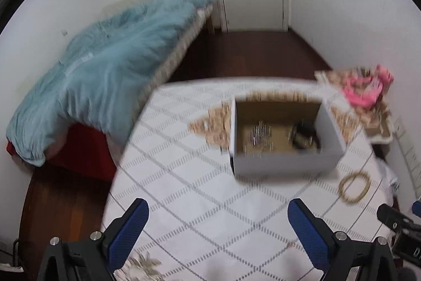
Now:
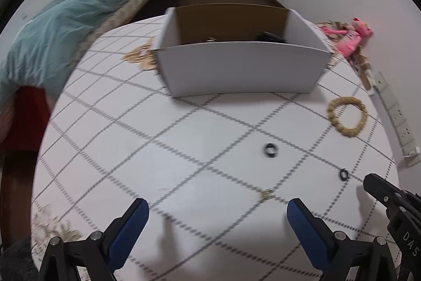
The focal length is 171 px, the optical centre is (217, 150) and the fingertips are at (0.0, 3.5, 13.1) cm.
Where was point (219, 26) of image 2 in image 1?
[267, 113]
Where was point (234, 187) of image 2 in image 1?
[273, 239]
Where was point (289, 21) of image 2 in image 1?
[319, 113]
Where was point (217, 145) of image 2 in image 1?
[265, 213]
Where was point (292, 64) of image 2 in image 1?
[318, 162]
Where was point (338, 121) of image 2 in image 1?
[345, 193]
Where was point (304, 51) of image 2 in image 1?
[325, 157]
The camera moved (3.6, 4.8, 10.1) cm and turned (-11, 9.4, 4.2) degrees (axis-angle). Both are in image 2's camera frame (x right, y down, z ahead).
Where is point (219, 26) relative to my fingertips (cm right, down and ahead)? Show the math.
Match in image 1: (267, 113)
Lens distortion: too large to triangulate
Depth by eye ~ 20.4 cm
Right of the camera ~ 0.4 cm
Down from the camera ~ -18.3 cm
From the fingertips = (right, down, depth) - fingertips = (0.4, -18.3, 20.4) - (0.0, 3.5, 13.1) = (0.4, -21.8, 7.3) cm
Would the fingertips close on that exact spot? no
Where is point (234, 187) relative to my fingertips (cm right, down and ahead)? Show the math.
Match in image 1: (273, 239)
Lens distortion: too large to triangulate
Depth by eye ~ 14.8 cm
Right of the camera ~ 1.6 cm
Down from the camera ~ 3.3 cm
From the fingertips = (right, down, depth) - fingertips = (1.6, 3.3, 14.8) - (0.0, 3.5, 13.1) = (1.6, -0.2, 1.7) cm
Would the fingertips close on that exact spot? no
